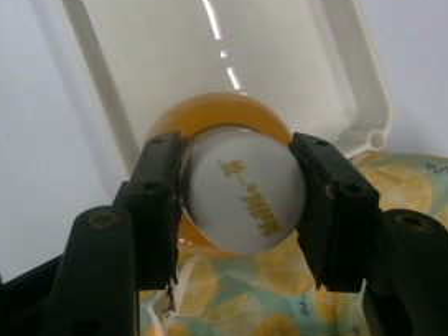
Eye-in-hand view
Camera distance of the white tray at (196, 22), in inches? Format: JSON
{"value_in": 10.8}

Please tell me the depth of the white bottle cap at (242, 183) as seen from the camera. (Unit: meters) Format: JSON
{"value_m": 0.086}

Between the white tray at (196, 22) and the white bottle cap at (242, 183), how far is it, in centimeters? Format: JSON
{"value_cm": 21.7}

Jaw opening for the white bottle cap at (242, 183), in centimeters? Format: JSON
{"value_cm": 3.0}

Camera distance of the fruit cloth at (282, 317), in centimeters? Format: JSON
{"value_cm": 29.2}

